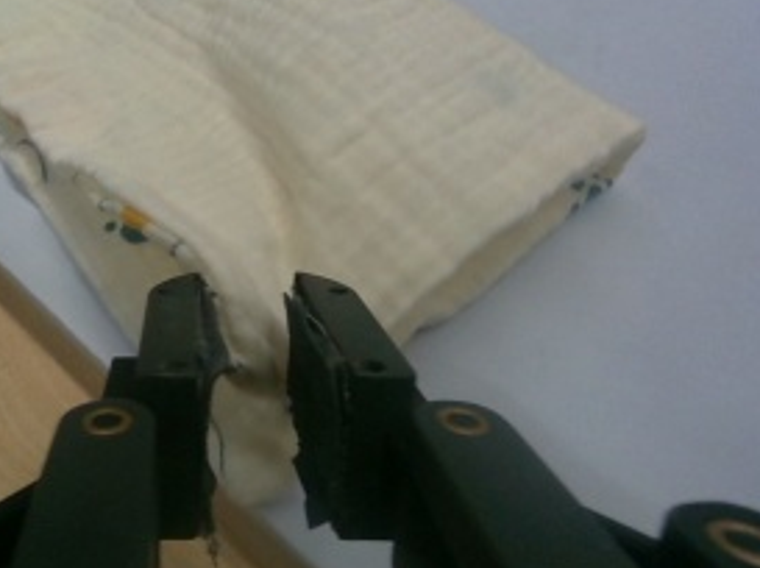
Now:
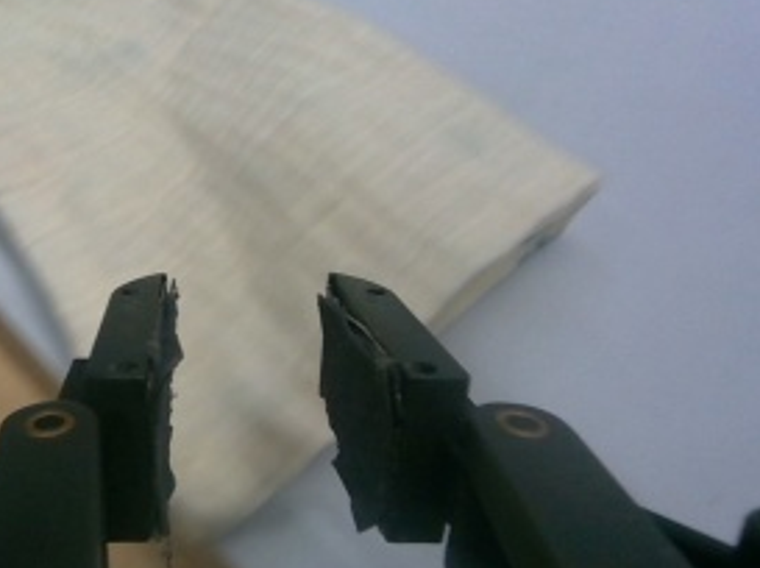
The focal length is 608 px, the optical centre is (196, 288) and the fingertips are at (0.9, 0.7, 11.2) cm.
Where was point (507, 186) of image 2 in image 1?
[538, 136]
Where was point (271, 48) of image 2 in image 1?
out of view
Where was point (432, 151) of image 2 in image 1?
[463, 94]
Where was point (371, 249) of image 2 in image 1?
[393, 192]
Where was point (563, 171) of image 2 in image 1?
[597, 124]
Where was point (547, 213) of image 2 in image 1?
[578, 167]
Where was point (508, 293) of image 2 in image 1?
[554, 248]
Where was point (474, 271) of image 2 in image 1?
[496, 230]
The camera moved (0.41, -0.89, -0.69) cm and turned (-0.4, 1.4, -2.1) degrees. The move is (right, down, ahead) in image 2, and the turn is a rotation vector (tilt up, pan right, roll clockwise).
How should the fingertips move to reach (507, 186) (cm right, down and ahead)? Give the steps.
Match in image 1: (538, 136)
Lens distortion: small
Without the rotation = (538, 136) rotated by (0.4, -1.4, 2.1) degrees = (525, 146)
Shift in y = 146 − 186 = -40 px
Pixels from centre = 146 − 288 = -142 px
Depth = (focal length × move down − pixels from centre × move ahead) / shift = (608 × (-0.89) − (-142) × (-0.69)) / (-40) = (-541.12 − 97.98) / (-40) = -639.1 / (-40) = 16.0 cm
Right of the camera = (x − centre x) × depth / focal length = (507 − 196) × 16.0 / 608 = 8.2 cm
Down from the camera = (y − centre y) × depth / focal length = (186 − 288) × 16.0 / 608 = -2.7 cm
From the fingertips = (right, down, depth) − fingertips = (8.2, -2.7, 16.0) − (0.9, 0.7, 11.2) = (7.3, -3.4, 4.8) cm
Is that point where the fingertips would close? no
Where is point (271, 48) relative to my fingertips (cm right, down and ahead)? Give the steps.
Match in image 1: out of view, so can't triangulate
Depth ≈ 21.7 cm
Right of the camera = (x − centre x) × depth / focal length = (271 − 196) × 21.7 / 608 = 2.7 cm
Down from the camera = (y − centre y) × depth / focal length = (48 − 288) × 21.7 / 608 = -8.6 cm
From the fingertips = (right, down, depth) − fingertips = (2.7, -8.6, 21.7) − (0.9, 0.7, 11.2) = (1.8, -9.3, 10.5) cm
Is that point where the fingertips would close? no
